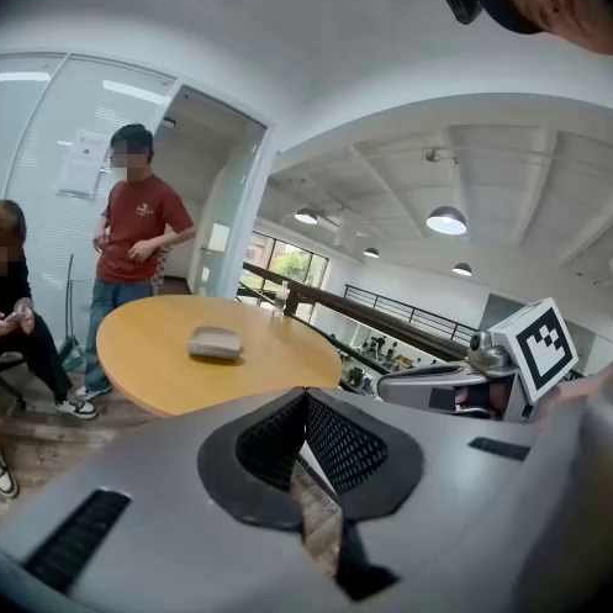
<question>the depth at the case? Tell me briefly.</question>
<answer>It's roughly 519 mm from the lens.</answer>
<question>The case: how wide? Tell me briefly.</question>
<answer>160 mm, roughly.</answer>
